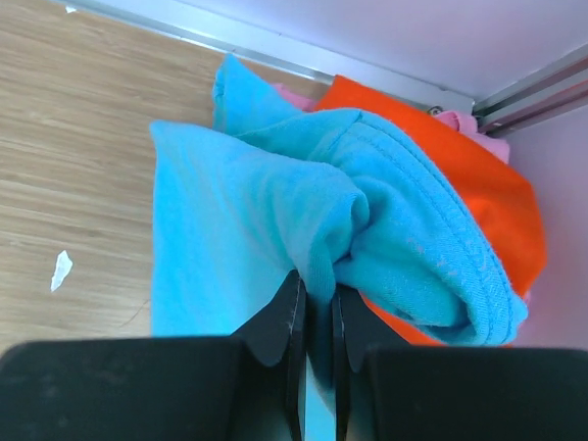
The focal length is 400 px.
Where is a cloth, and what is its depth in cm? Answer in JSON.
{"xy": [330, 195], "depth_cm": 12.0}
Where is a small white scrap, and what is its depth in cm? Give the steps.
Location: (64, 263)
Endpoints: (58, 288), (67, 252)
Size in the image = √((67 - 58)² + (288 - 252)²) = 37 px
Real size ≈ 2.7 cm
Depth = focal length × real size / size in the image = 400 × 2.7 / 37 = 29.2 cm
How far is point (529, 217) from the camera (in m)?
0.280
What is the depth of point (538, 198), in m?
0.327
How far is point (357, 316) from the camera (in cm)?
9.8
